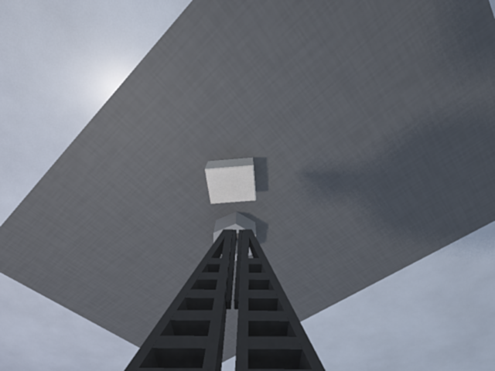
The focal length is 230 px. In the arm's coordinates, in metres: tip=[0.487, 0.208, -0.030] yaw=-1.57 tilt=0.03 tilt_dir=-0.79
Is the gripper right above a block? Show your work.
Block: at (230, 180)
Going straight down, the gripper lands at: (239, 180)
Offset right in the image ≈ -0.006 m
Offset up in the image ≈ 0.000 m
Image right, in the arm's axes = (cos(yaw), sin(yaw)) = (cos(-1.57), sin(-1.57)) = (0.001, -1.000)
Image up, in the arm's axes = (-sin(yaw), cos(yaw)) = (1.000, 0.001)
Move = offset right * image right + offset up * image up = -0.006 * (0.001, -1.000) + 0.000 * (1.000, 0.001) = (0.000, 0.006) m
Goal = tip + move = (0.487, 0.208) + (0.000, 0.006) = (0.487, 0.214) m
Distance to move = sqrt(0.000^2 + 0.006^2) = 0.006 m
Lined up (within 0.02 m)? 0.006 < 0.02, so yes
